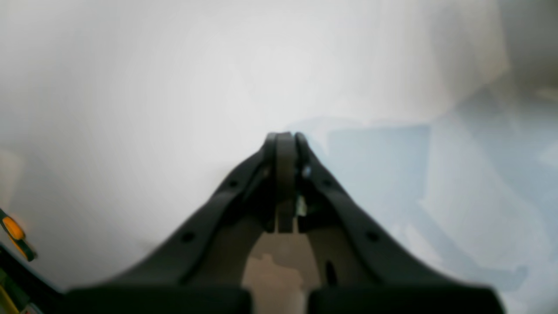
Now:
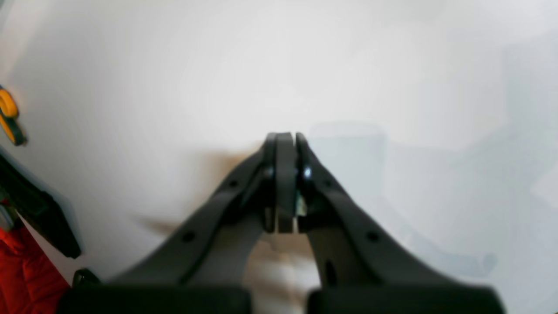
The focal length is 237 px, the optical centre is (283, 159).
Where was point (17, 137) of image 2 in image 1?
[27, 255]
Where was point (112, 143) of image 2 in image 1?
[98, 251]
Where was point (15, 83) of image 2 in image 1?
[16, 214]
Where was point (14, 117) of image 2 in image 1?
[22, 240]
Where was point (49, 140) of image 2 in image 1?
[53, 253]
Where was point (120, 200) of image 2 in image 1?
hidden
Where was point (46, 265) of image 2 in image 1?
out of view
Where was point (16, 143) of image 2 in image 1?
[28, 260]
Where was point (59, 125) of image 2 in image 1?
[56, 242]
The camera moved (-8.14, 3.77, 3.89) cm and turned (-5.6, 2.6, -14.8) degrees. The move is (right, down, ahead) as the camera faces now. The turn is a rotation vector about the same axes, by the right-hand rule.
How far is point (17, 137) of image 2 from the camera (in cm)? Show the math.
In image 1: (27, 255)
Lens distortion: too large to triangulate
Estimated depth ≈ 32.8 cm
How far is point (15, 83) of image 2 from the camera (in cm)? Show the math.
In image 1: (16, 214)
Lens distortion: too large to triangulate
Estimated depth ≈ 28.3 cm
